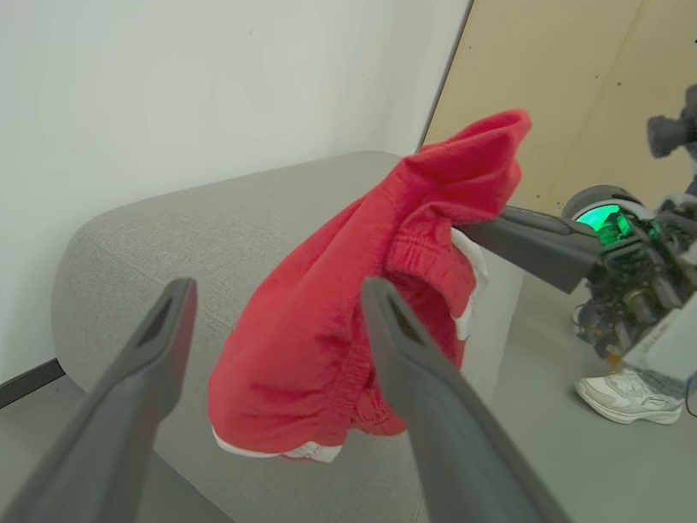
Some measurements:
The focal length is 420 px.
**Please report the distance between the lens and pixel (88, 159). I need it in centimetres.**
Measured from the camera, pixel (88, 159) is 52.7 centimetres away.

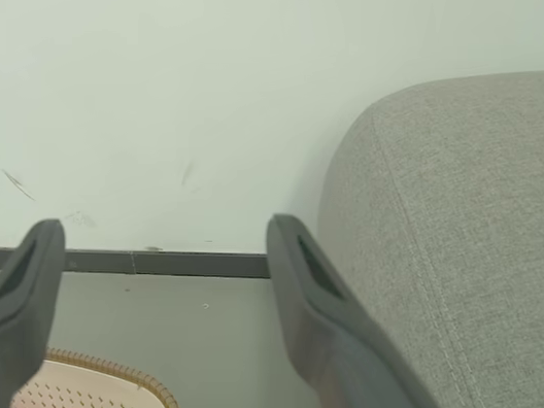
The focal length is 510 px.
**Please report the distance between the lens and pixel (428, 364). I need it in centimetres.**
Measured from the camera, pixel (428, 364) is 28.4 centimetres away.

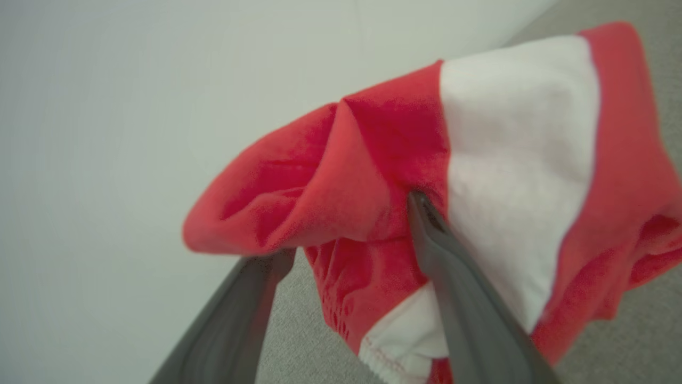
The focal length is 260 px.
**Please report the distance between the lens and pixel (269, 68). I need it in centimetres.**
Measured from the camera, pixel (269, 68) is 23.3 centimetres away.

